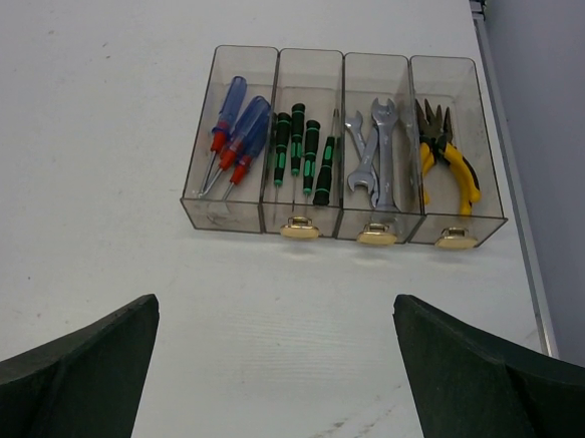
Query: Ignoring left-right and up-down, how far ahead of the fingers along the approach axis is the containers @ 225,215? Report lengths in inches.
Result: 8.3
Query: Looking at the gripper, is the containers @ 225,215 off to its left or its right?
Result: left
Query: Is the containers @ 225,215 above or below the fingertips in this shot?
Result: above
